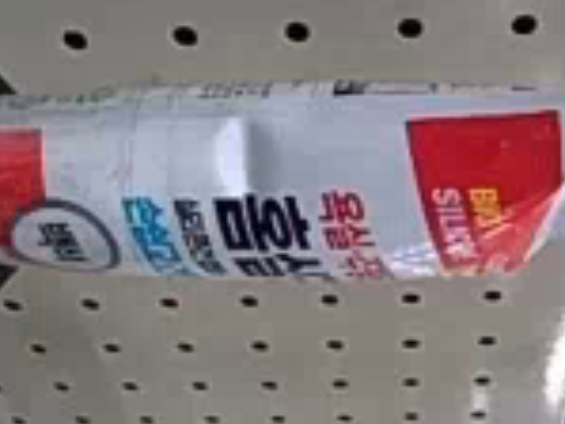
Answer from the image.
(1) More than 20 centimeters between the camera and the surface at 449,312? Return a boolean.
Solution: true
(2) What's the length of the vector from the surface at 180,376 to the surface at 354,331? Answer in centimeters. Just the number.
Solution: 7.9
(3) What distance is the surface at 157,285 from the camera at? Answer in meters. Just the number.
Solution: 0.294
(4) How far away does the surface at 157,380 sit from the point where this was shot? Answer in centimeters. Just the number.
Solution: 34.4
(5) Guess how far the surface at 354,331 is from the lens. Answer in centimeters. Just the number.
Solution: 30.7
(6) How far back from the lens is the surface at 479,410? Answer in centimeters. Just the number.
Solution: 34.6
